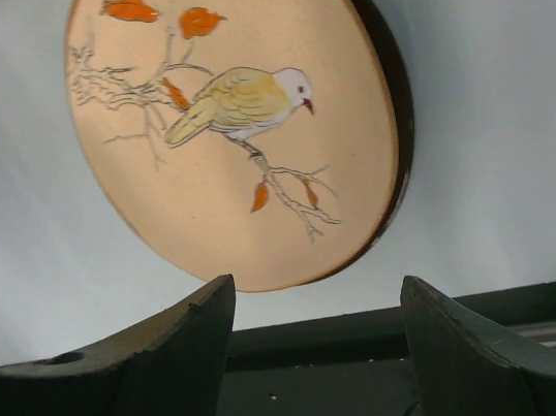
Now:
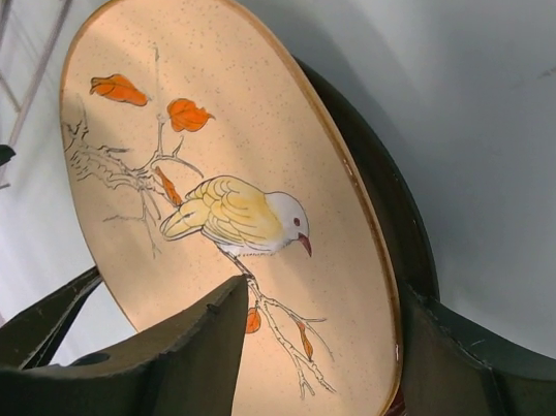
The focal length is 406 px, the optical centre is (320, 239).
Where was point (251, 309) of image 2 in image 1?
[257, 180]
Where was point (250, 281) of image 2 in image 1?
[258, 158]
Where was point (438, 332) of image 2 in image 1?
on the gripper
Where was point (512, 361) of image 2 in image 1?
on the gripper
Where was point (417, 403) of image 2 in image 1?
on the gripper
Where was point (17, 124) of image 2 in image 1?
out of view
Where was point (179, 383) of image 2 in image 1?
on the gripper
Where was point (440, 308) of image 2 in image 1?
on the gripper
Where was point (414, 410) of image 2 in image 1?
on the gripper
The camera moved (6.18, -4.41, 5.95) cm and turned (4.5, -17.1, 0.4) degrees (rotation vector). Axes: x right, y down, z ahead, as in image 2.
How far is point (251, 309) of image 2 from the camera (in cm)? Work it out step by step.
In image 1: (257, 180)
Lens distortion: small
Without the rotation = (257, 180) rotated by (-4.5, 17.1, -0.4) degrees = (379, 213)
Disparity in x = 379 - 251 = 128 px
Pixels from centre = 379 - 320 = 59 px
Depth = (focal length × move right - pixels from centre × move ahead) / disparity = (406 × 6.18 - 59 × 5.95) / 128 = (2509.08 - 351.05) / 128 = 2158.03 / 128 = 16.9 cm
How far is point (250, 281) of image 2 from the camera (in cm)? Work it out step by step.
In image 1: (258, 158)
Lens distortion: small
Without the rotation = (258, 158) rotated by (-4.5, 17.1, -0.4) degrees = (380, 191)
Disparity in x = 380 - 250 = 130 px
Pixels from centre = 380 - 320 = 60 px
Depth = (focal length × move right - pixels from centre × move ahead) / disparity = (406 × 6.18 - 60 × 5.95) / 130 = (2509.08 - 357) / 130 = 2152.08 / 130 = 16.6 cm
